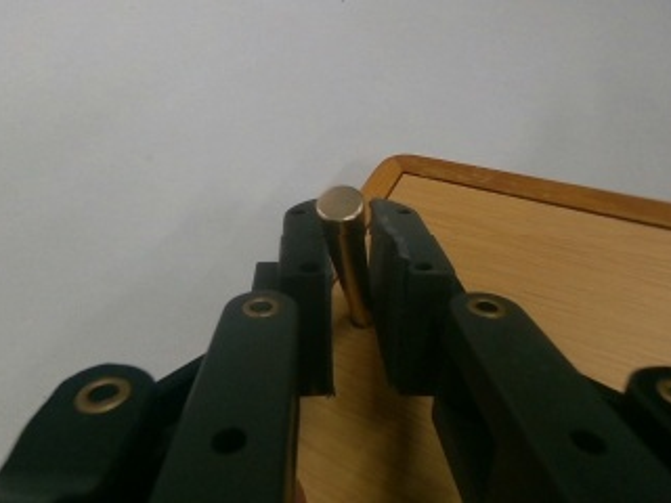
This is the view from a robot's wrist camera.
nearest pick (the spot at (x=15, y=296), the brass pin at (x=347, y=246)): brass pin at (x=347, y=246)
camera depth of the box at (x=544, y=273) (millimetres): 108
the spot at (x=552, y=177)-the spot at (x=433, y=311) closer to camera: spot at (x=433, y=311)
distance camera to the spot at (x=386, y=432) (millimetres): 96
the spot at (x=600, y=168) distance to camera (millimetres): 203
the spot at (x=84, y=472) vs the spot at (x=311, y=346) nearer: spot at (x=84, y=472)
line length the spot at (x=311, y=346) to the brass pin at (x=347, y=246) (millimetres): 20
